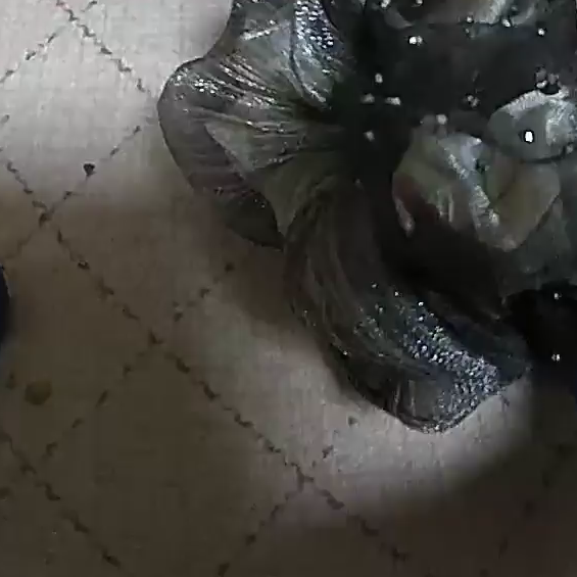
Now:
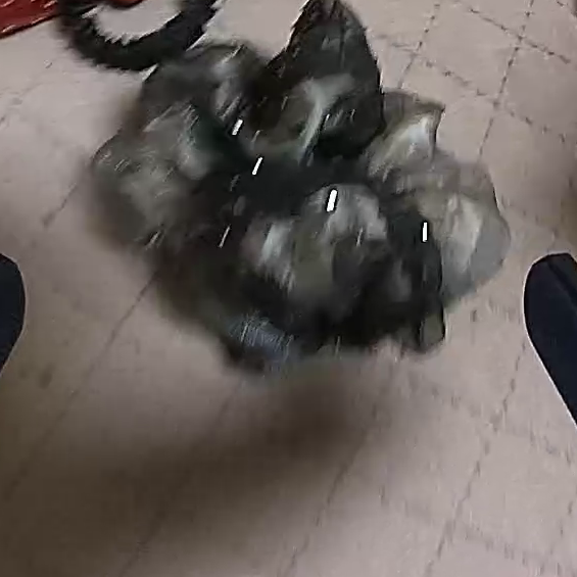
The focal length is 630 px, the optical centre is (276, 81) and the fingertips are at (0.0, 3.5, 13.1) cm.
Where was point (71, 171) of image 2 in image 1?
[138, 100]
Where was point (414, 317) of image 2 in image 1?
out of view
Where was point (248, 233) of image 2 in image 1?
[406, 158]
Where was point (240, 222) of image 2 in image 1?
[385, 153]
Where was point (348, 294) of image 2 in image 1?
out of view
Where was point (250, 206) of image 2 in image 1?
[407, 117]
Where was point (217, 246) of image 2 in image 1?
[350, 193]
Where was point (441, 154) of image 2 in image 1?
out of view
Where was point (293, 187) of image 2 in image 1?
[478, 80]
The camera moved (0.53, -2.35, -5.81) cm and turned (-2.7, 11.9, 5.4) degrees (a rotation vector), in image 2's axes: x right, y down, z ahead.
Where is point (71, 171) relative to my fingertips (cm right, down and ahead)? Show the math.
Match in image 1: (138, 100)
Lens distortion: small
Corrected for the turn = (138, 100) rotated by (2.7, -11.9, -5.4) degrees = (-6, 91)
Parallax in y = 91 - 171 = -80 px
Pixels from centre = 91 - 81 = 10 px
Depth = (focal length * move down - pixels from centre * move ahead) / parallax = (630 * (-2.35) - 10 * (-5.81)) / (-80) = (-1480.5 - (-58.1)) / (-80) = -1422.4 / (-80) = 17.8 cm
Right of the camera ~ -6.0 cm
Down from the camera ~ 2.6 cm
From the fingertips = (right, down, depth) - fingertips = (-6.0, 2.6, 17.8) - (0.0, 3.5, 13.1) = (-6.0, -0.9, 4.7) cm
Between the fingers? no
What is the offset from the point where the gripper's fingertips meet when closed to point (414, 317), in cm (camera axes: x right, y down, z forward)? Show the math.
Match in image 1: out of view, so can't triangulate
Estimated depth ~ 13.1 cm
Right of the camera ~ 3.1 cm
Down from the camera ~ 5.2 cm
From the fingertips = (right, down, depth) - fingertips = (3.1, 5.2, 13.1) - (0.0, 3.5, 13.1) = (3.1, 1.7, 0.0) cm
Between the fingers? maybe
